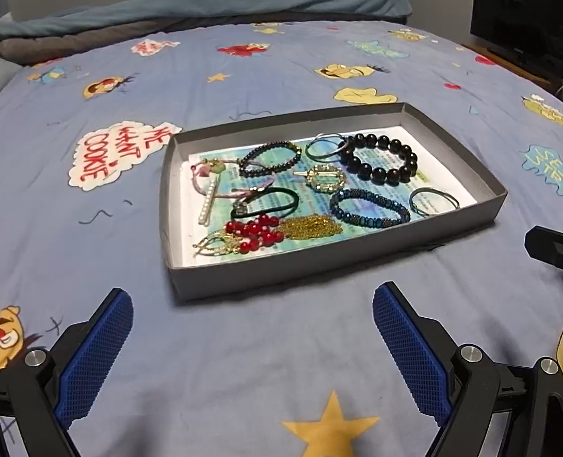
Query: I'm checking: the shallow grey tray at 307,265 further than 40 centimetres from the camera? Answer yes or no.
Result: no
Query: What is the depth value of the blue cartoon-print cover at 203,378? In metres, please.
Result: approximately 0.171 metres
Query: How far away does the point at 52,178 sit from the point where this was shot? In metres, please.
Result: approximately 0.308 metres
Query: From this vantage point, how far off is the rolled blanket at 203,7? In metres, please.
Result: approximately 0.889 metres
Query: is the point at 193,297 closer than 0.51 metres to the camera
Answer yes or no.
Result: yes
